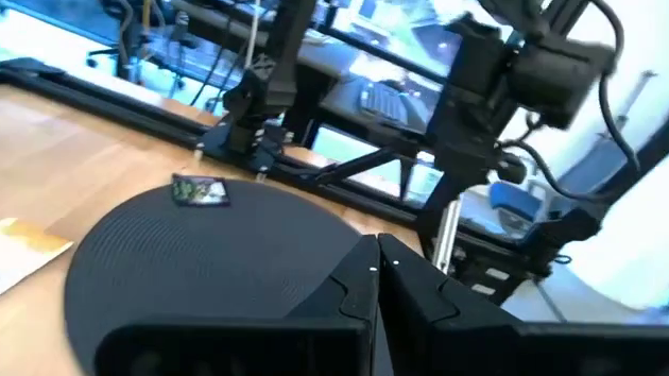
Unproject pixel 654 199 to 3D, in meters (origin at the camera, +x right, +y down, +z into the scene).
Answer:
(2.220, 0.077, 2.349)

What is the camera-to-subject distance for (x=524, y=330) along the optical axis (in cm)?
3.4

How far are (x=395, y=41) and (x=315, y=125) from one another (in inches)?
98.80

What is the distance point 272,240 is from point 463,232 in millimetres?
407

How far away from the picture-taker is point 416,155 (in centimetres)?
39.9

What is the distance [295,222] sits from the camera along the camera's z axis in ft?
1.687

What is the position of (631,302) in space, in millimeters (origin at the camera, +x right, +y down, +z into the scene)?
(2310, 889, 2629)

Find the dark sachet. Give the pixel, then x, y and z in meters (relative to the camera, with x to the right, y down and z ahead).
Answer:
[200,190], at (-0.189, 0.004, 0.484)

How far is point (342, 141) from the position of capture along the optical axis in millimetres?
923

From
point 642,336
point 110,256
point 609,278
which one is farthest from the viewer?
point 609,278

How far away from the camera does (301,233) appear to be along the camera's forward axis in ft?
1.640

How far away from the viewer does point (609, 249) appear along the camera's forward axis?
2.579 m

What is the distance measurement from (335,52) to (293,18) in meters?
0.611

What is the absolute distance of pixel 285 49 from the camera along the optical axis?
1.654 feet

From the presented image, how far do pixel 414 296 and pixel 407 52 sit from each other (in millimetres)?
3347

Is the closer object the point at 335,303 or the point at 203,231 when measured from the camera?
the point at 335,303

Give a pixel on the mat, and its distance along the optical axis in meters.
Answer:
[205, 261], 0.386 meters

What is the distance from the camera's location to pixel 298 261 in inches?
17.62

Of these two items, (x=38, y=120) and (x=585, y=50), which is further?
(x=38, y=120)
